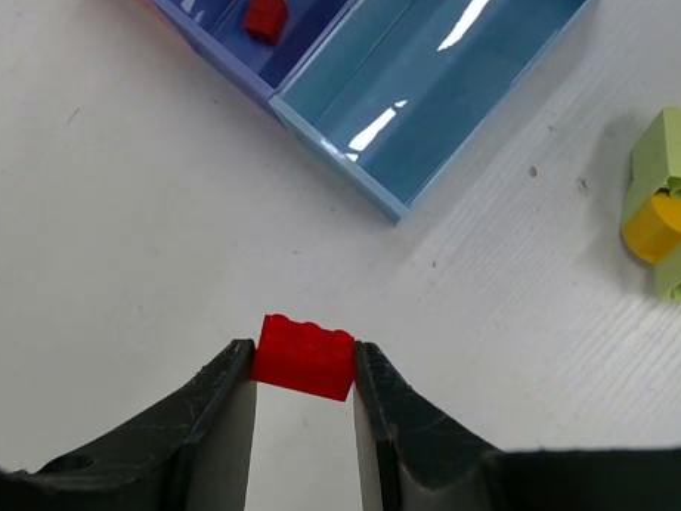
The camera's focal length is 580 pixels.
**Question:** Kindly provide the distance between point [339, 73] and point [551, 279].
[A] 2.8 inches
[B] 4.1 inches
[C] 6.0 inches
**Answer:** C

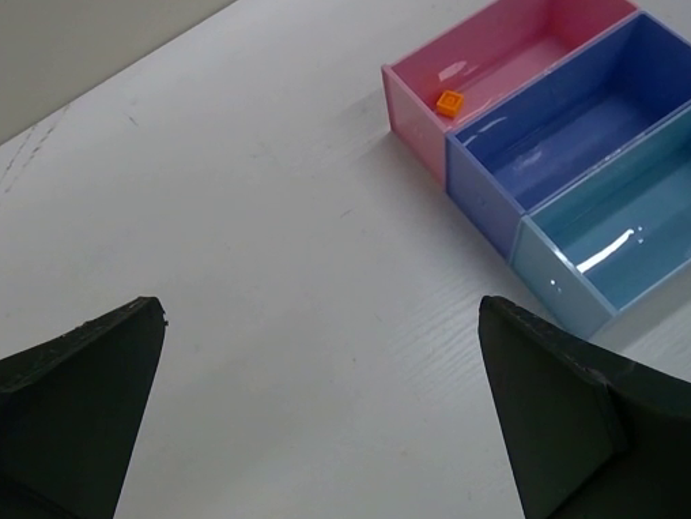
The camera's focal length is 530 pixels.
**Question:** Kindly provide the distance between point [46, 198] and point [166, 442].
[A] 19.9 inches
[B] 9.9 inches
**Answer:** B

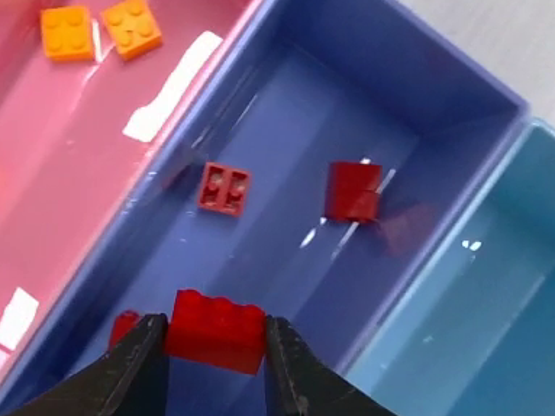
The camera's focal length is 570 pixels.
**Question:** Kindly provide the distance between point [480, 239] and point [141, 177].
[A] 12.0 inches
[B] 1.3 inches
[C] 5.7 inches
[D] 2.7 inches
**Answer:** C

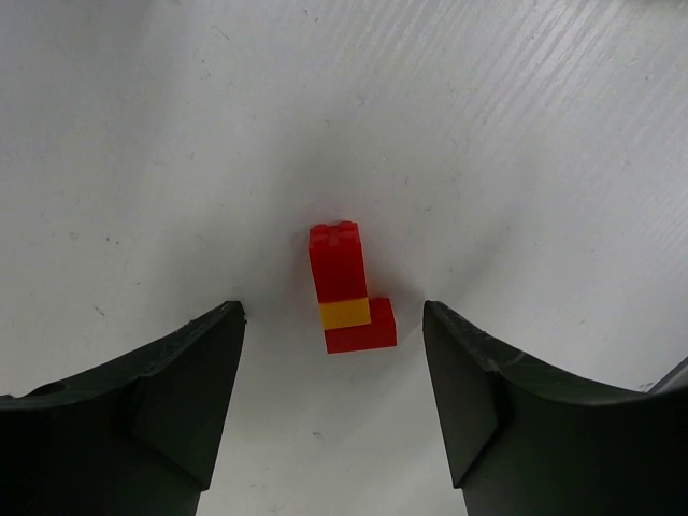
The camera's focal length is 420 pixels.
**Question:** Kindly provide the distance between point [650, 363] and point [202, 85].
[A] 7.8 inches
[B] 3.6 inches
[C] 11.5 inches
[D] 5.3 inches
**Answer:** A

